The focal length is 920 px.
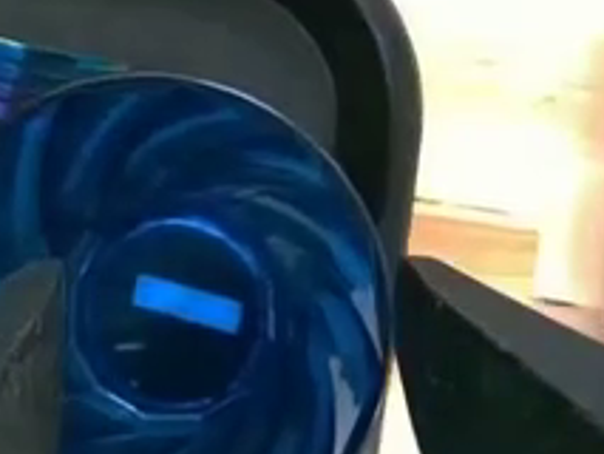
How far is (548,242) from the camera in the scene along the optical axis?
11.54 inches

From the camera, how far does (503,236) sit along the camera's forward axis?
292 millimetres

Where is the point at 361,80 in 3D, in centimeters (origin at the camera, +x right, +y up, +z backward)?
(1.7, 4.5, -28.3)

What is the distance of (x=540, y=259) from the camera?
0.959ft

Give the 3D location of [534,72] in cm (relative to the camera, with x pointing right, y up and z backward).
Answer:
(7.1, 4.9, -29.7)

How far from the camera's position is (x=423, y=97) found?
29.3 cm

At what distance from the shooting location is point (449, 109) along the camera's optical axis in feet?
0.964

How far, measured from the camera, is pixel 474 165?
0.293 m

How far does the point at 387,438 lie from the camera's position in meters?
0.281

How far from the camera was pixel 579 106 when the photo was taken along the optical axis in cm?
29.7

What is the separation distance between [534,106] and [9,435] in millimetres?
246

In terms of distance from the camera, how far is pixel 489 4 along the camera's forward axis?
29.8 centimetres

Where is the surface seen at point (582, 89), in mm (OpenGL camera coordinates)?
(85, 43, -298)
